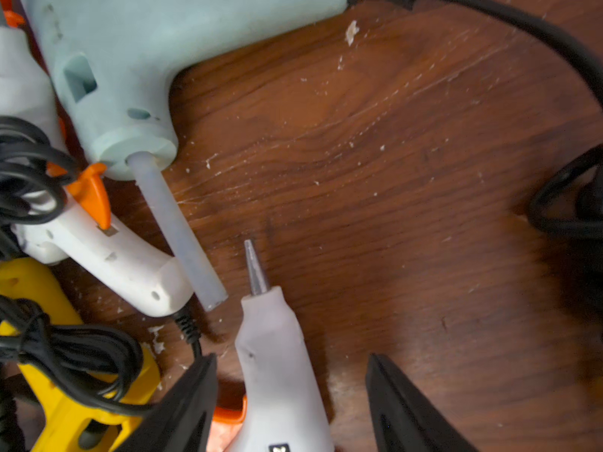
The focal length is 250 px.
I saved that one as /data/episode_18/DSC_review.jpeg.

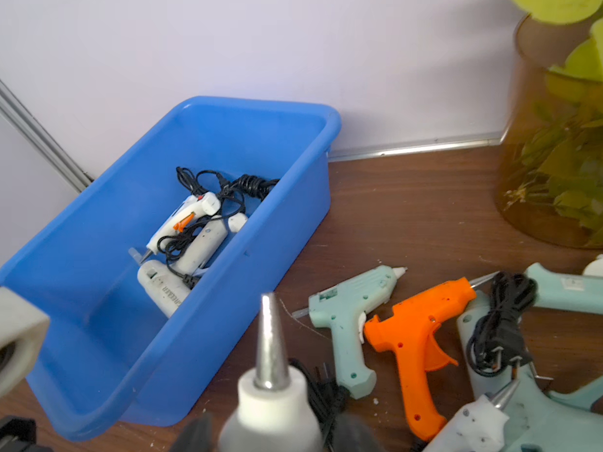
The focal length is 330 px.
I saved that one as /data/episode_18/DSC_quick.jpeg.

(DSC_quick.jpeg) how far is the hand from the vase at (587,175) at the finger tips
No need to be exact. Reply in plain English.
About 33 cm from the vase at (587,175).
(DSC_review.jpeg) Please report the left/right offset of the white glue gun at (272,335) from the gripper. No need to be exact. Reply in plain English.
I'd say 1 cm left.
